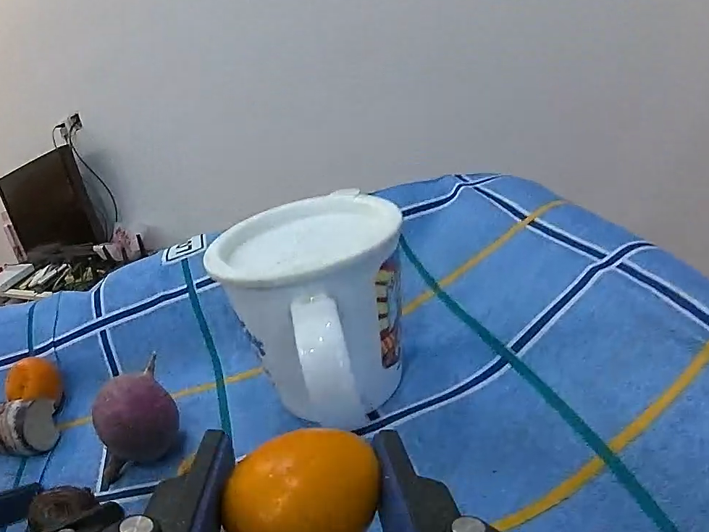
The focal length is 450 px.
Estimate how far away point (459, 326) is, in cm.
24.8
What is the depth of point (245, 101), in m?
1.175
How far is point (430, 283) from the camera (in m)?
0.287
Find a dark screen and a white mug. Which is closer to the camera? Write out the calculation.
Dark screen: at (54, 205), depth: about 168.6 cm
White mug: at (322, 321), depth: about 17.8 cm
Depths: 17.8 < 168.6
Closer to the camera: white mug
